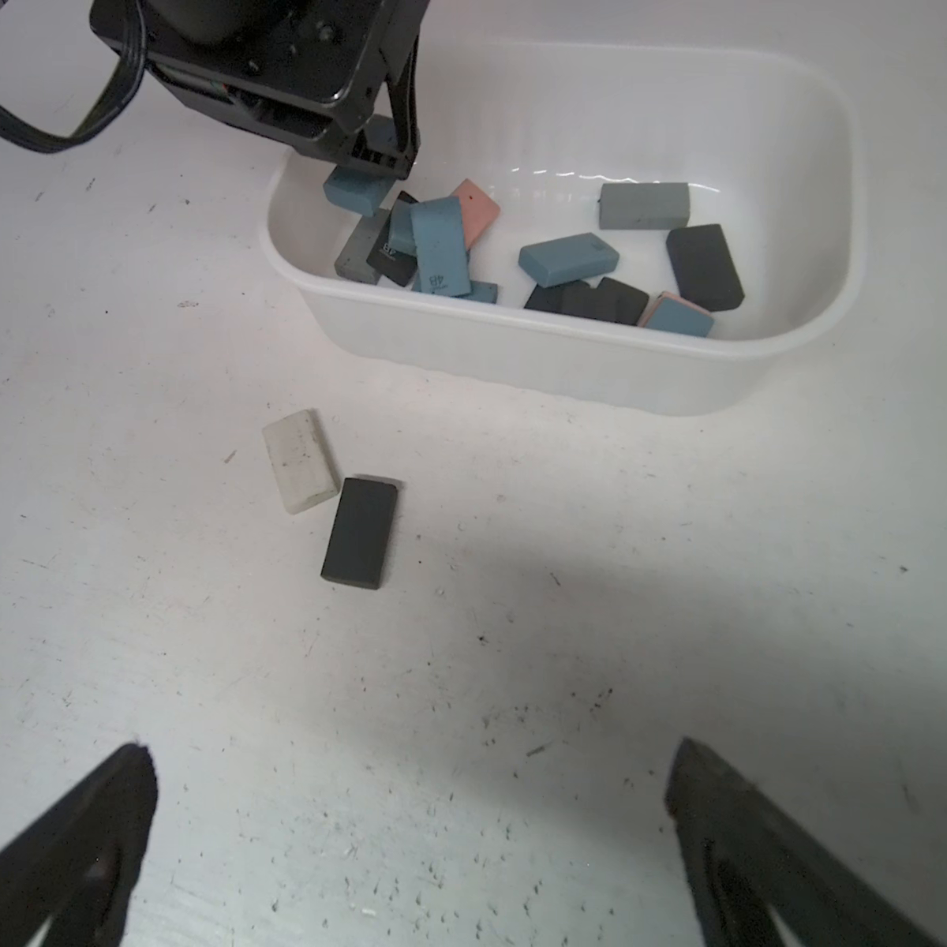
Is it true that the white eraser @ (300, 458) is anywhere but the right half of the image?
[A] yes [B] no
[A]
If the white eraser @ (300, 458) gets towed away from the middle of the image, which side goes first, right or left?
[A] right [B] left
[B]
